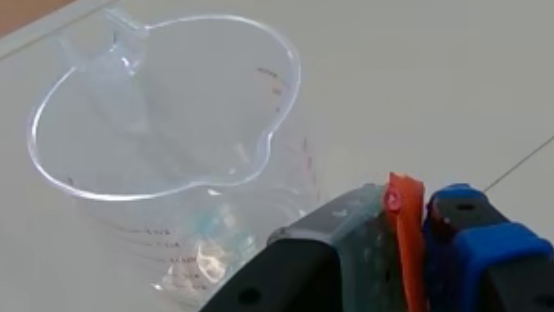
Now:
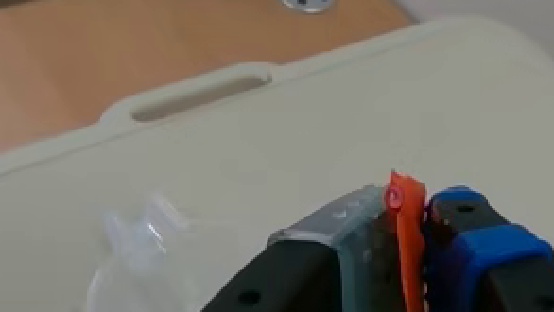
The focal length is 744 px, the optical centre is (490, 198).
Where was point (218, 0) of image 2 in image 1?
out of view
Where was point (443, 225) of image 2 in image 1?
on the gripper
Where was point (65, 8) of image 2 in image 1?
out of view
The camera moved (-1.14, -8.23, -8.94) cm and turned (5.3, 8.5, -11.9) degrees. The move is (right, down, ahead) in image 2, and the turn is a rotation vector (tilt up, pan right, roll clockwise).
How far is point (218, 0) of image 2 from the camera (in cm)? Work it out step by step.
Match in image 1: out of view, so can't triangulate
Depth ≈ 95.1 cm
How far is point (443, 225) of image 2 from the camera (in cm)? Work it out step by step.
Match in image 1: it moves with the camera, so can't triangulate
Depth ≈ 11.3 cm
